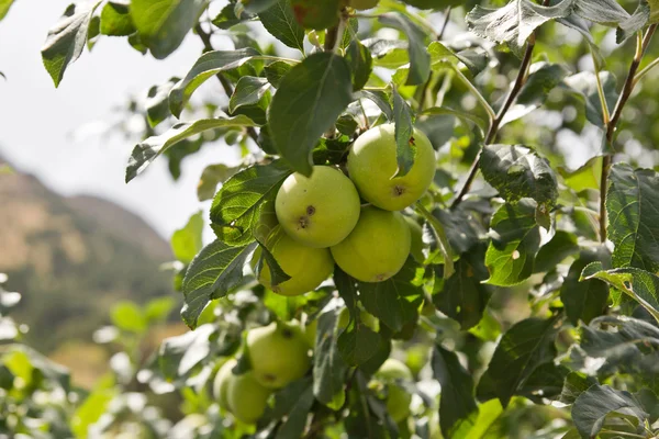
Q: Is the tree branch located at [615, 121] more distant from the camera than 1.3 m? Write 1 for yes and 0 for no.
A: 0
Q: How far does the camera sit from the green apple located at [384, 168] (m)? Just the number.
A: 0.738
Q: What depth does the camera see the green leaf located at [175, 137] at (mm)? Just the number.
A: 742
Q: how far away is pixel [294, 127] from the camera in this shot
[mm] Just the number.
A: 633
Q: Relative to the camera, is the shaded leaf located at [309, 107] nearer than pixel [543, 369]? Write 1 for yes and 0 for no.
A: 1
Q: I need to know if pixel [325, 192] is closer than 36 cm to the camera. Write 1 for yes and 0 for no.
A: 0
